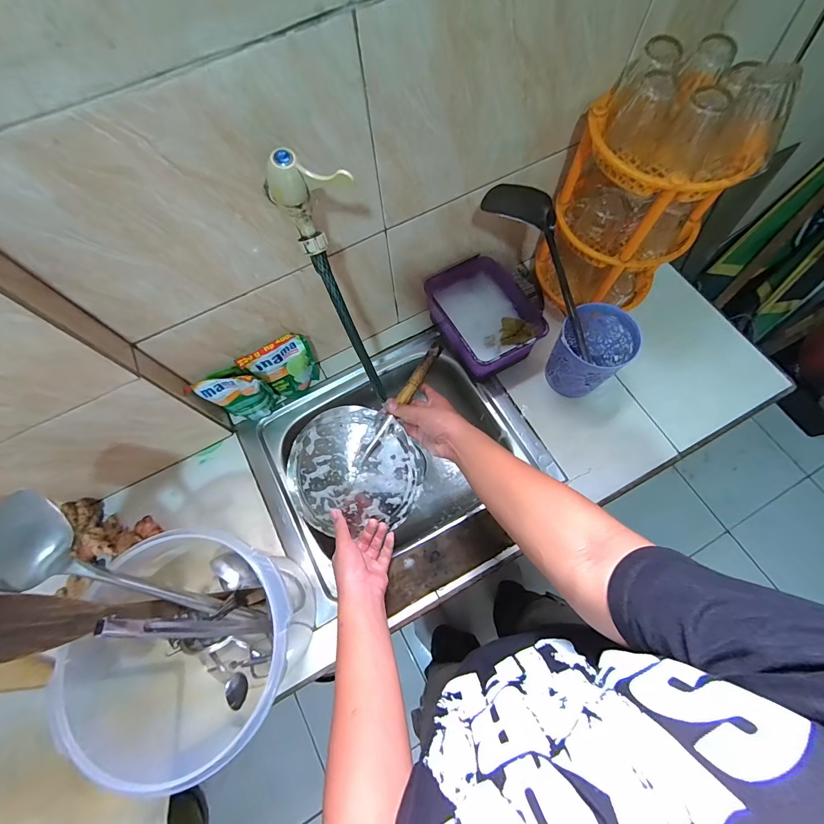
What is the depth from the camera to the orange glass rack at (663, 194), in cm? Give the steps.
Edges: (610, 93), (535, 268)
Real size across the line of sight: about 30.7 cm
Apparent size = sqrt((610 - 535)^2 + (268 - 93)^2) = 190 px
Focal length: about 380 px
Depth = focal length * real size / apparent size = 380 * 30.7 / 190 = 61.4 cm
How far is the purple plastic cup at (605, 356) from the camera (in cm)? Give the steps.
Edges: (626, 312), (551, 388)
Real size across the line of sight: about 19.0 cm
Apparent size = sqrt((626 - 551)^2 + (388 - 312)^2) = 107 px
Depth = focal length * real size / apparent size = 380 * 19.0 / 107 = 67.5 cm
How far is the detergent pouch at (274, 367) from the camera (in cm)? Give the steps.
Edges: (240, 369), (304, 337)
Real size across the line of sight: about 13.4 cm
Apparent size = sqrt((304 - 240)^2 + (369 - 337)^2) = 72 px
Depth = focal length * real size / apparent size = 380 * 13.4 / 72 = 70.7 cm
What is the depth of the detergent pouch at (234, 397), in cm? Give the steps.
Edges: (207, 377), (272, 413)
Real size across the line of sight: about 13.5 cm
Apparent size = sqrt((272 - 207)^2 + (413 - 377)^2) = 74 px
Depth = focal length * real size / apparent size = 380 * 13.5 / 74 = 69.3 cm
